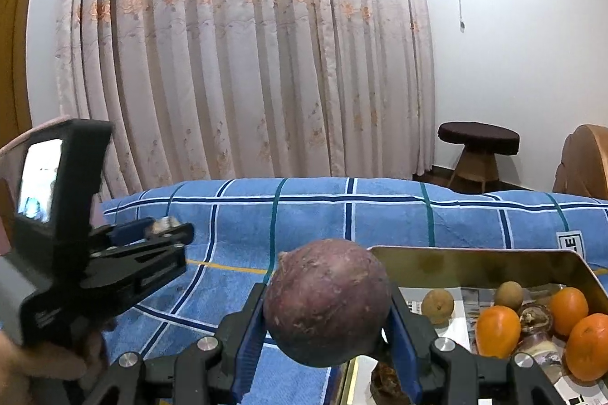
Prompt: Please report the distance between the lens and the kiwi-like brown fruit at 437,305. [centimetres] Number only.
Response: 18.4

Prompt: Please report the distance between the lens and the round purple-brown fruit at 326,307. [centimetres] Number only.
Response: 8.0

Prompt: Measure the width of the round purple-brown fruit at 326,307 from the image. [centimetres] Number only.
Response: 4.1

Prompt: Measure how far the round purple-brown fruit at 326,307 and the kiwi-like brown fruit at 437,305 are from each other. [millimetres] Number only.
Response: 137

